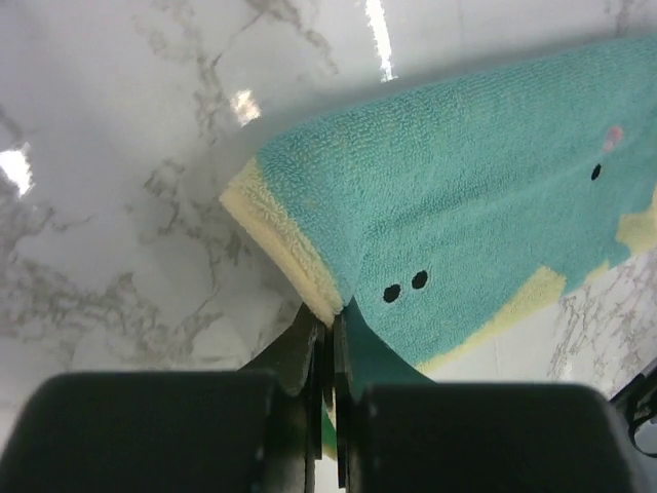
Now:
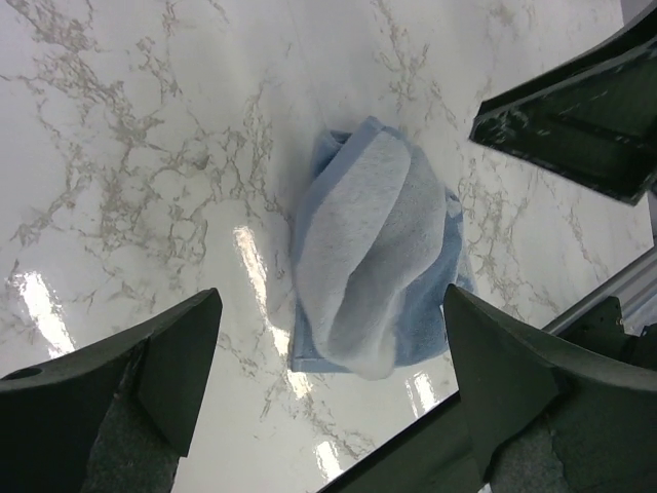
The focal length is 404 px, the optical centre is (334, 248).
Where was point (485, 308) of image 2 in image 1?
on the gripper
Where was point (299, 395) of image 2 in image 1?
out of view
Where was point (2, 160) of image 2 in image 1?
out of view
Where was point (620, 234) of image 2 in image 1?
out of view
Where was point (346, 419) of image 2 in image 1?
out of view
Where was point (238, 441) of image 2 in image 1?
out of view
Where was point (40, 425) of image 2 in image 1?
on the gripper
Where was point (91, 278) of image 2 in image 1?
out of view
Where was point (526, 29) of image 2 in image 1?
out of view
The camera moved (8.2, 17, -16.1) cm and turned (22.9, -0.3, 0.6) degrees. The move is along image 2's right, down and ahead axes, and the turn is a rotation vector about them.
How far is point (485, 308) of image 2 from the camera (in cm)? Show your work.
Match in image 1: it moves with the camera, so can't triangulate
Depth ≈ 12.0 cm
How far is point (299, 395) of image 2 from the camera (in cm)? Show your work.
Match in image 1: out of view, so can't triangulate
Depth ≈ 34.6 cm
